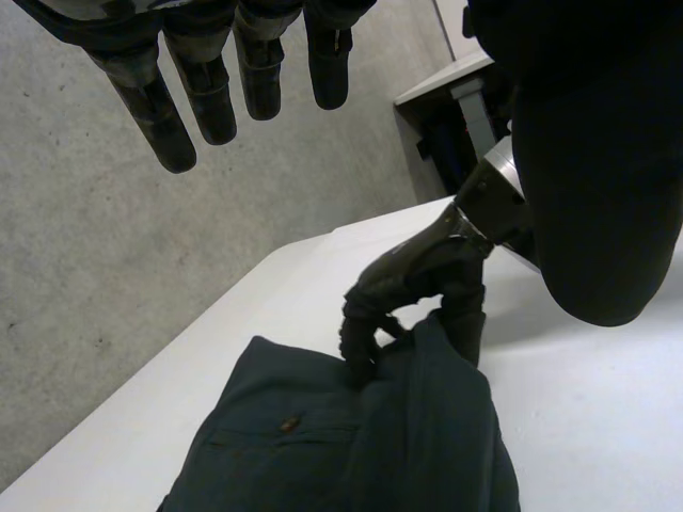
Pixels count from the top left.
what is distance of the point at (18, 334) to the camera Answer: From the viewpoint of this photo, the point at (18, 334) is 56.6 centimeters away.
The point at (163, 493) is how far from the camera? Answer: The scene depth at the point at (163, 493) is 37.3 centimeters.
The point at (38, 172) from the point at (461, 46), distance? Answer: The distance from the point at (38, 172) to the point at (461, 46) is 225.7 centimeters.
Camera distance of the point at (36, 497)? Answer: From the lens, the point at (36, 497) is about 47.1 centimeters away.
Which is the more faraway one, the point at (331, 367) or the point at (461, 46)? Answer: As for the point at (331, 367) and the point at (461, 46), the farther away is the point at (461, 46).
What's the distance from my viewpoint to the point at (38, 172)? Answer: The camera sees the point at (38, 172) at a depth of 62.1 centimeters.
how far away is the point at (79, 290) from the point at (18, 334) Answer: Measured in 3D, the distance from the point at (18, 334) to the point at (79, 290) is 9.7 centimeters.
